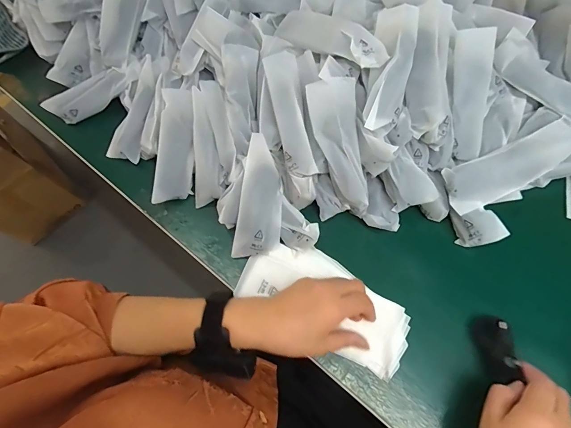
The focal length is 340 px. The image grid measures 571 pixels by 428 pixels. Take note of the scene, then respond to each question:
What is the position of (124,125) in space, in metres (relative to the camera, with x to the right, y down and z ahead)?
(-0.231, -0.128, 0.492)

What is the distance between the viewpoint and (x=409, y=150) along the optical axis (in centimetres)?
43.3

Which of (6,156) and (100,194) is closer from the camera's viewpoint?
(6,156)

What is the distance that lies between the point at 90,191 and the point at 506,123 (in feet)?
4.97

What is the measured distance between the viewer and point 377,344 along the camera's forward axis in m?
0.39

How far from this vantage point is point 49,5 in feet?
1.74

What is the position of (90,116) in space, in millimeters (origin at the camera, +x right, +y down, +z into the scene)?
(-304, -153, 535)

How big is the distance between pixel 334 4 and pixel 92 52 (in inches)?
15.36

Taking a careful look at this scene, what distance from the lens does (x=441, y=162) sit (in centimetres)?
43.3

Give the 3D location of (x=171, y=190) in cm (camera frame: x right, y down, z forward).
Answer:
(-15.4, -3.2, 46.2)

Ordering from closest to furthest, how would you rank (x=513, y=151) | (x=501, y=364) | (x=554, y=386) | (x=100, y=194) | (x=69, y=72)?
(x=554, y=386) → (x=501, y=364) → (x=513, y=151) → (x=69, y=72) → (x=100, y=194)

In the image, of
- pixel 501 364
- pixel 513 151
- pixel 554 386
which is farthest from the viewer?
pixel 513 151

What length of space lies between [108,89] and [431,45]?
1.468ft

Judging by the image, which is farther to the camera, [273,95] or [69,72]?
[69,72]

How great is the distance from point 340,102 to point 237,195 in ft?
0.55

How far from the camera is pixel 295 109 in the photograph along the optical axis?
40.4cm

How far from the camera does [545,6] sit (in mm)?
447

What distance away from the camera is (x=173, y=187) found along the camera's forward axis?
18.21 inches

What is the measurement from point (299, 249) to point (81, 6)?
498mm

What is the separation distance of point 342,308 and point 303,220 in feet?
0.41

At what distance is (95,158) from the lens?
511 millimetres

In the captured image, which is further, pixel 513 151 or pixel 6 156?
pixel 6 156

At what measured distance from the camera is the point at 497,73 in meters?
0.43
